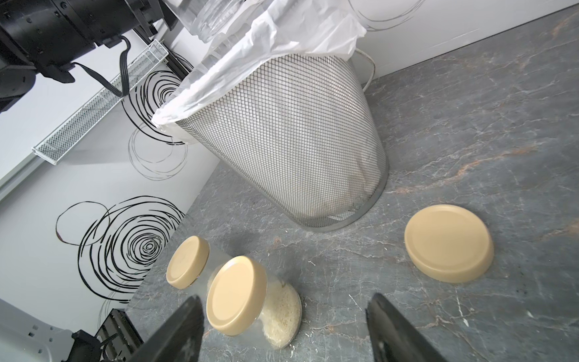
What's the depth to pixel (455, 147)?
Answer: about 33.5 cm
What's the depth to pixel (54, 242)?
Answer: about 59.3 cm
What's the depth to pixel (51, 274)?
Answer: about 58.6 cm
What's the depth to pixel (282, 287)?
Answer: about 31.2 cm
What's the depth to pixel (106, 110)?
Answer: about 64.5 cm
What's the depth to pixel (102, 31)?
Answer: about 23.6 cm
